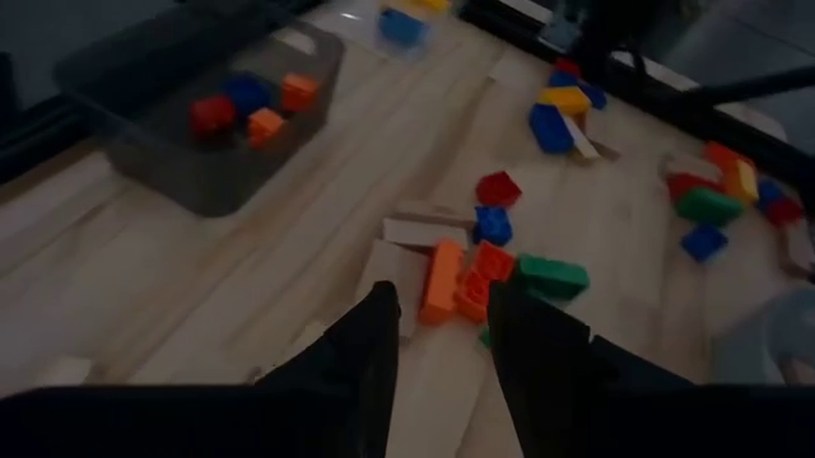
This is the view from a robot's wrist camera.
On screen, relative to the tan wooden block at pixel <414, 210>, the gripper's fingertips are lower.
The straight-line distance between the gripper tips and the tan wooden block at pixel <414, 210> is 26 cm.
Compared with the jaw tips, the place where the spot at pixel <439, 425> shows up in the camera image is lower.
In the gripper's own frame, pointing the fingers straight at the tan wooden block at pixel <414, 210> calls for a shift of 1 cm to the left and 5 cm down.
